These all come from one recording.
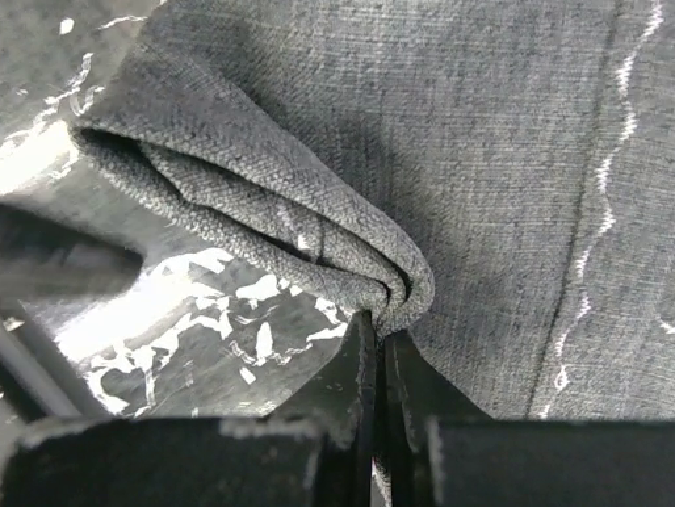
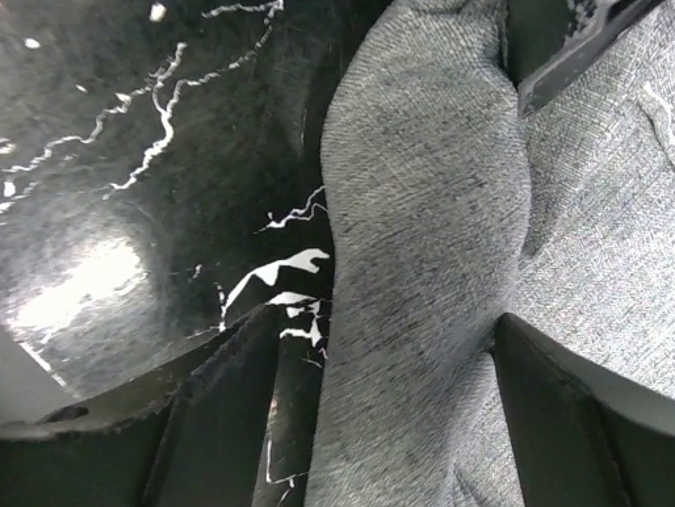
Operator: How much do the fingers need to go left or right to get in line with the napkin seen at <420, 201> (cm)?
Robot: right: 1.0
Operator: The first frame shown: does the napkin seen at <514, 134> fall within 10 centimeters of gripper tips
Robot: yes
